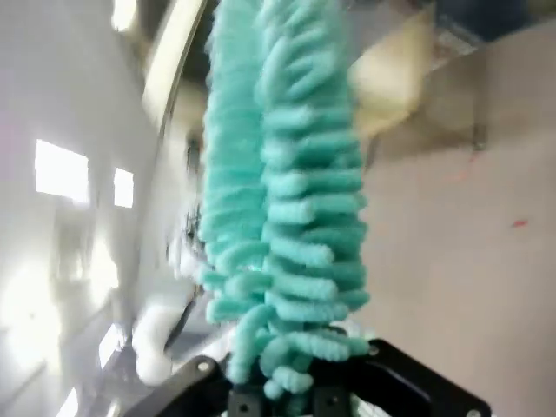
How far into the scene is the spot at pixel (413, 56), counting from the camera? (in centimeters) about 40.4 cm
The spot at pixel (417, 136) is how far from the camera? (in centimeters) about 62.9 cm
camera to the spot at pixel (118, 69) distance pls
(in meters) about 2.796 m
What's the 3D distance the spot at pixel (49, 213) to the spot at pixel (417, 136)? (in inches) about 107.4 in
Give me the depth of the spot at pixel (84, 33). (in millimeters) about 1932 mm
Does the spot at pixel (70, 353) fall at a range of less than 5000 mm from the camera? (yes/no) yes
